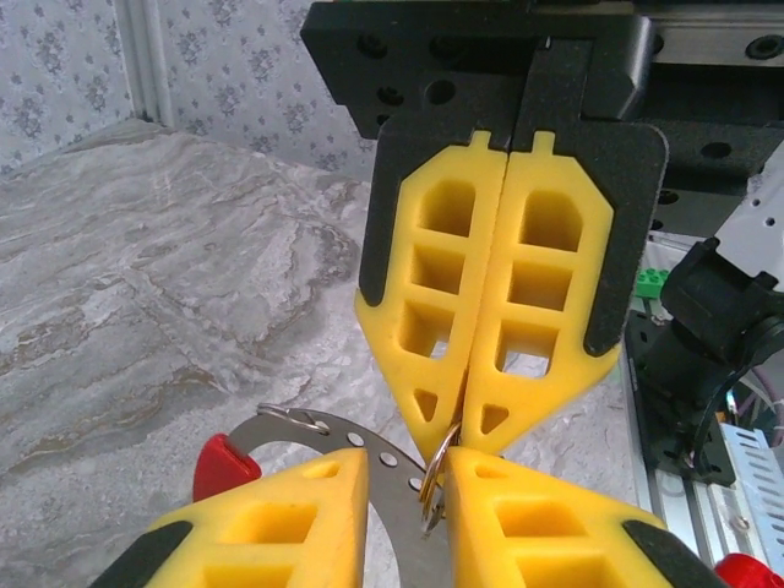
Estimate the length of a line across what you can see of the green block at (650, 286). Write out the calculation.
Real span ≈ 3.5 cm
Opposite edges: (648, 297), (654, 268)
Span in pixels = √((654 − 648)² + (297 − 268)²) = 30 px
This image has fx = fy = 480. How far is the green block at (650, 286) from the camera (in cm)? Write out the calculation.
Distance = focal length × real span / span in pixels = 480 × 3.5 / 30 = 56.0 cm
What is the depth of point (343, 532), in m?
0.06
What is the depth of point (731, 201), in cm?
11.6
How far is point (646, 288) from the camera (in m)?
0.56
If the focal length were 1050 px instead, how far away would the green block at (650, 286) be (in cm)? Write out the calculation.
Distance = focal length × real span / span in pixels = 1050 × 3.5 / 30 = 122.5 cm
